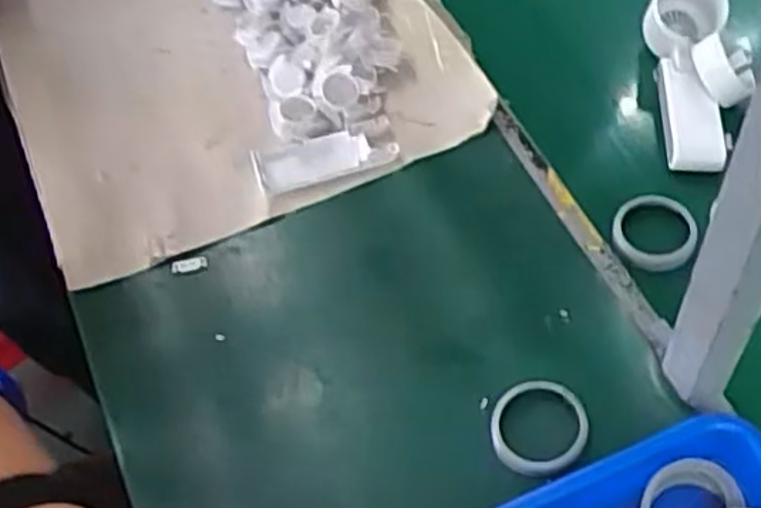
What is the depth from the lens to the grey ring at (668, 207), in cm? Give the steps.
Edges: (610, 233), (699, 233)
Actual size parallel to the image plane ≈ 6.4 cm
Size in the image = 699 − 610 = 89 px
Focal length ≈ 870 px
Distance from the camera = focal length × actual size ÷ size in the image = 870 × 6.4 ÷ 89 = 62.6 cm
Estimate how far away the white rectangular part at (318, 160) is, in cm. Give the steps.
Edges: (257, 176), (369, 147)
Actual size parallel to the image plane ≈ 8.9 cm
Size in the image = √((369 − 257)² + (176 − 147)²) = 116 px
Distance from the camera = focal length × actual size ÷ size in the image = 870 × 8.9 ÷ 116 = 66.8 cm
